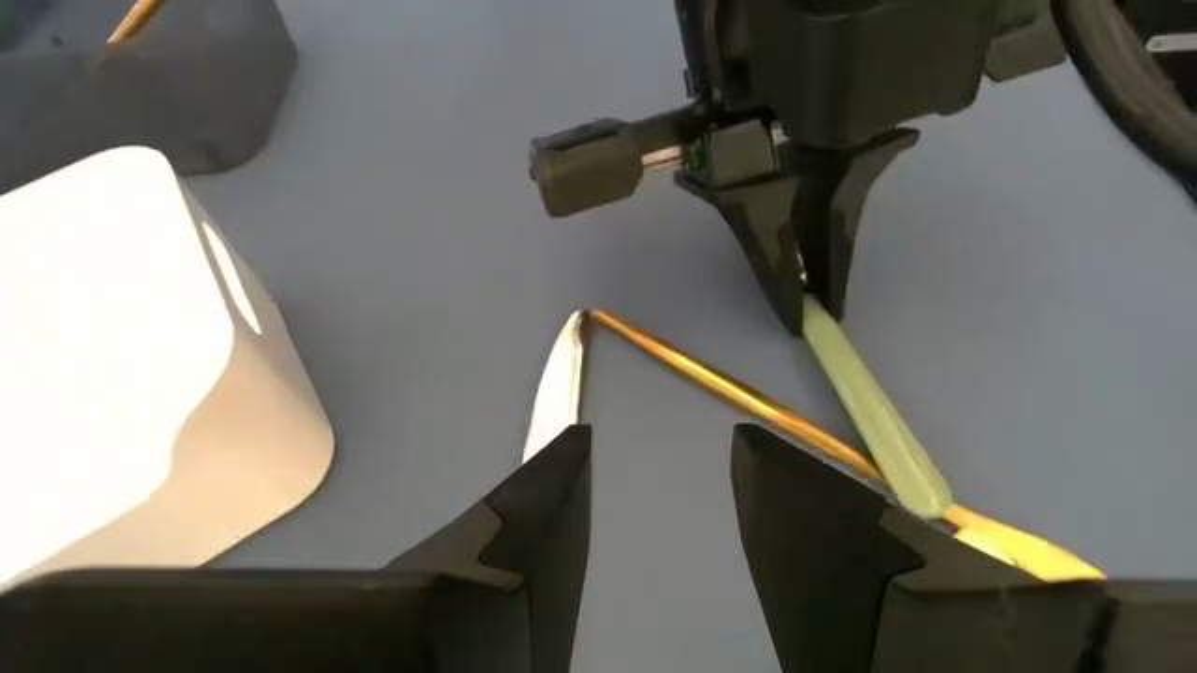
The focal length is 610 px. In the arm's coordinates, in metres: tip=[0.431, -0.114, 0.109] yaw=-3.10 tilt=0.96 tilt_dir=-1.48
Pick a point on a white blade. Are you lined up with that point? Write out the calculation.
White blade: at (556, 382)
Spot straight below the gripper: (661, 595)
Error right in the picture ≈ -0.039 m
Error up in the picture ≈ 0.081 m
Picture right, in the arm's axes = (cos(yaw), sin(yaw)) = (cos(-3.10), sin(-3.10)) = (-0.999, -0.042)
Picture up, in the arm's axes = (-sin(yaw), cos(yaw)) = (0.042, -0.999)
Move = error right × picture right + error up × picture up = -0.039 × (-0.999, -0.042) + 0.081 × (0.042, -0.999) = (0.042, -0.079) m
Goal = tip + move = (0.431, -0.114) + (0.042, -0.079) = (0.473, -0.193) m
Length of the move = √(0.042² + (-0.079)²) = 0.089 m
Lined up (within 0.02 m)? 0.089 ≥ 0.02, so no
